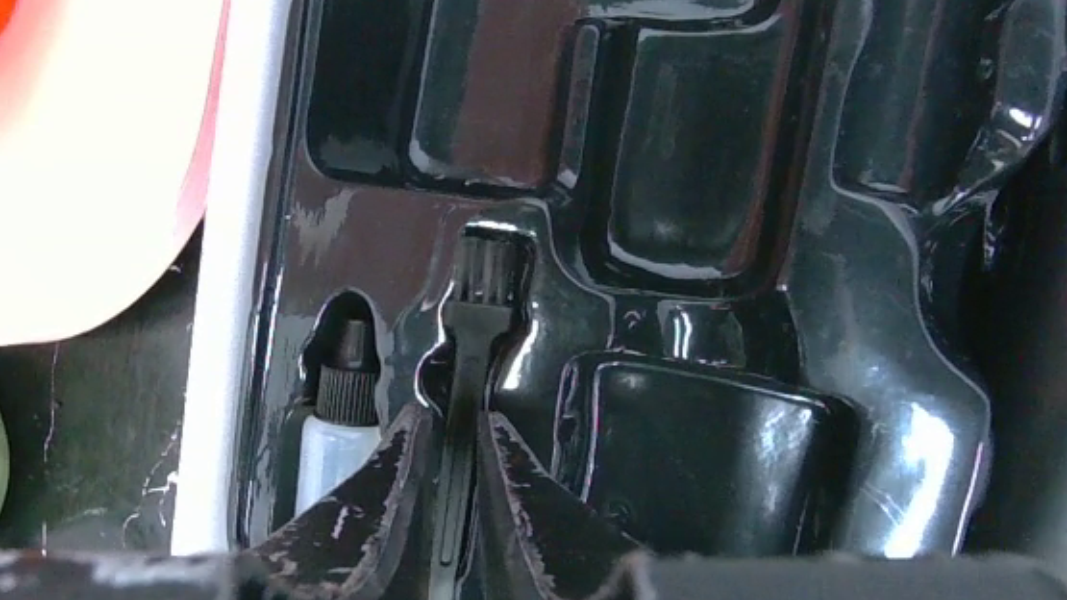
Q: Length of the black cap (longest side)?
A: 2.3cm.
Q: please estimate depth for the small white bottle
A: 16.3cm.
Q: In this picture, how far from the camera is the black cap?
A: 16.1cm.
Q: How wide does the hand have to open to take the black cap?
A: 1.3cm.
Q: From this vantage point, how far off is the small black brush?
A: 15.1cm.
